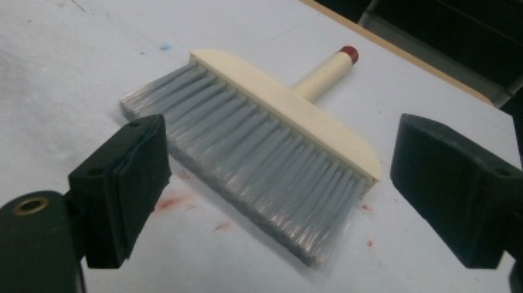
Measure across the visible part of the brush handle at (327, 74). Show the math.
Physical size ≈ 2.1 cm
Opposite edges: (320, 65), (334, 83)
Size in pixels = √((334 − 320)² + (83 − 65)²) = 23 px
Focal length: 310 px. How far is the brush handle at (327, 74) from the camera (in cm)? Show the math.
Depth = focal length × physical size / size in pixels = 310 × 2.1 / 23 = 28.3 cm
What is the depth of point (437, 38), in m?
1.46
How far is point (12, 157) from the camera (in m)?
0.15
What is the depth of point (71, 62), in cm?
21.2
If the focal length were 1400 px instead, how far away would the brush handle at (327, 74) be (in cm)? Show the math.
Depth = focal length × physical size / size in pixels = 1400 × 2.1 / 23 = 127.8 cm
